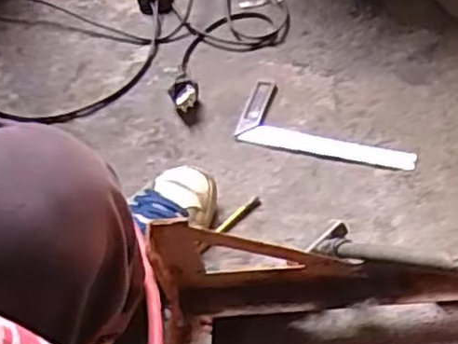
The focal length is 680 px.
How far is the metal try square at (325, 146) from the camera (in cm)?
94.3
